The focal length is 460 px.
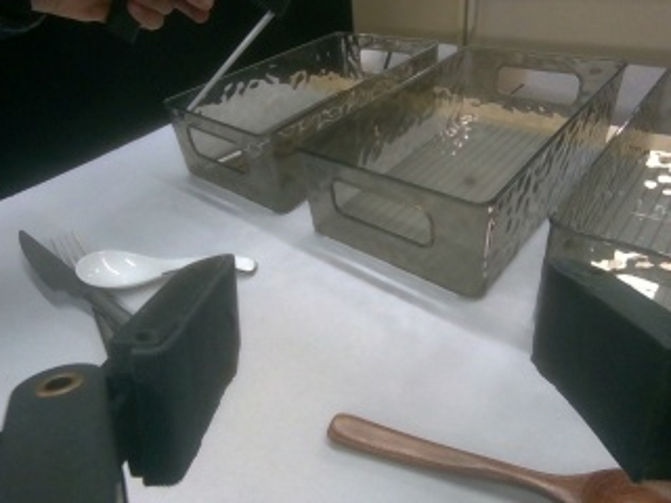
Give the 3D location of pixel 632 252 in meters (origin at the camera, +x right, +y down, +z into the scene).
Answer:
(0.137, 0.000, 0.206)

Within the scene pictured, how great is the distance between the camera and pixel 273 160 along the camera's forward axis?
37.0 centimetres

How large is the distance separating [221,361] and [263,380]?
19.3 centimetres

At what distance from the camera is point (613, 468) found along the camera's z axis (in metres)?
0.206

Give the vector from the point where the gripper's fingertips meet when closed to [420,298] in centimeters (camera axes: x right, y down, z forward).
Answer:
(4.6, 2.5, 19.3)

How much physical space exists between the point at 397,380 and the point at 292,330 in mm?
78

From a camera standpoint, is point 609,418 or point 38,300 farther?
point 38,300

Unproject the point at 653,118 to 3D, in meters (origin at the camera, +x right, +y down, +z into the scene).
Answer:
(0.261, -0.109, 0.366)

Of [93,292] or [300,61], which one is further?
[300,61]

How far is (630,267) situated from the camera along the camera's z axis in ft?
0.693

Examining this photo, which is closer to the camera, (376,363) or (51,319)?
(376,363)

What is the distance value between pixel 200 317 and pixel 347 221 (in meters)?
0.263

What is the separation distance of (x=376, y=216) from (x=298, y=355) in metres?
0.141

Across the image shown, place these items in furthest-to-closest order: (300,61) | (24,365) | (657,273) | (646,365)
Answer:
1. (300,61)
2. (24,365)
3. (657,273)
4. (646,365)

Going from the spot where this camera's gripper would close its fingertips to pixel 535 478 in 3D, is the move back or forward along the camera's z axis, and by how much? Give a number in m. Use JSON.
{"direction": "forward", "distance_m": 0.085}

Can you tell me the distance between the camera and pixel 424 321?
0.290 m

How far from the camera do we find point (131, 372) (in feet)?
0.212

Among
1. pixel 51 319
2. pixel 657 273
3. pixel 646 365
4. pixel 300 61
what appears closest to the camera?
pixel 646 365

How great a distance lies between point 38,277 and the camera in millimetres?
378

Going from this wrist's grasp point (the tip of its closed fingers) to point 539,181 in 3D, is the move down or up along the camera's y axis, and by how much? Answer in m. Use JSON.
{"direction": "up", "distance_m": 0.054}

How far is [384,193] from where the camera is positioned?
11.44 inches

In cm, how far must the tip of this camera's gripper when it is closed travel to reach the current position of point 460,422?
15.6

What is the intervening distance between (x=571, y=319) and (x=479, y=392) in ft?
0.584

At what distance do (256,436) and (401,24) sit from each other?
0.966 meters

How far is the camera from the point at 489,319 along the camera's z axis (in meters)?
0.284

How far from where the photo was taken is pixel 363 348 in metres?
0.280

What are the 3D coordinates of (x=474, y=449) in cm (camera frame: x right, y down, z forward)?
(6.9, 9.8, 22.2)
